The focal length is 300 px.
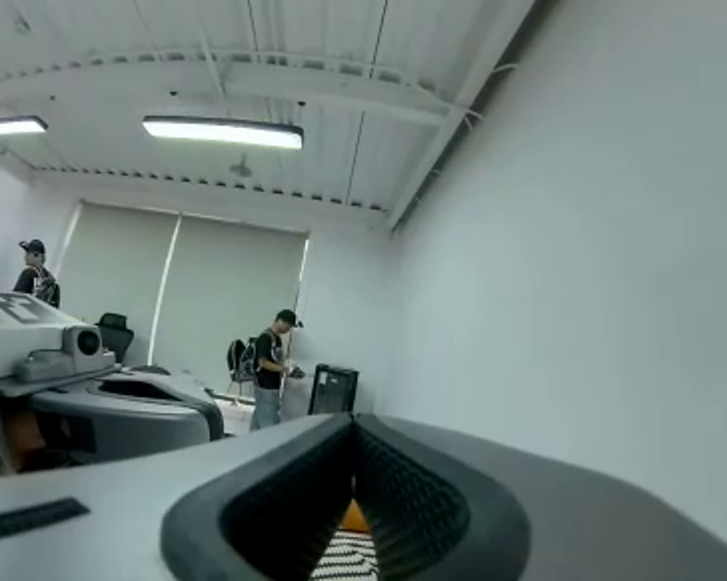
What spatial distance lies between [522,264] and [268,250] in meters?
2.91

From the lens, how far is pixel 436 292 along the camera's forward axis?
6.657 ft

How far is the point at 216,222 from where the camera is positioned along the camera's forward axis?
3.37 m

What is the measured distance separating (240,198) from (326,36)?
7.636 ft

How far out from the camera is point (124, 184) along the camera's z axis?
3.09 metres

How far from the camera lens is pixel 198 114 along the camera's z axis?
1.95 meters

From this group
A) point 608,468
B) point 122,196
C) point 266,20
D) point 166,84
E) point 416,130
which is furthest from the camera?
point 122,196

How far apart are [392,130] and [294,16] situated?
3.470 ft

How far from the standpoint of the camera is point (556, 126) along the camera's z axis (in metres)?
0.89

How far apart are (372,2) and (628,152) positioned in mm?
1325

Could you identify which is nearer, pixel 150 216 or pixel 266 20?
pixel 266 20

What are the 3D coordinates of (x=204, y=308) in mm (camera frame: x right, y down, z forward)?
(-1826, 223, 3232)

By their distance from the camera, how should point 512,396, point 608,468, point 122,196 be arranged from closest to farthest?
point 608,468
point 512,396
point 122,196

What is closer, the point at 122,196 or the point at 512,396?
the point at 512,396

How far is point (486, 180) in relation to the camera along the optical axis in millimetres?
1458

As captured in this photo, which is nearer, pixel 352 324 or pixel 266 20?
pixel 266 20

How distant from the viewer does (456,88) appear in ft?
5.11

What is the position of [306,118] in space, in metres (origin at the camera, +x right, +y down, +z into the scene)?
(-0.424, -1.271, 2.008)

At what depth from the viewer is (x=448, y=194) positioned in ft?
6.61

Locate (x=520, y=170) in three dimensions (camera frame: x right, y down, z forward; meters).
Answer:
(0.670, -0.504, 1.138)

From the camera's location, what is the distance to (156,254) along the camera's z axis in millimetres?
3232

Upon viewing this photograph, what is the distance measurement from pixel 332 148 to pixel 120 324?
2.95m

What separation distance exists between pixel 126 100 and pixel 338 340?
299.6 centimetres
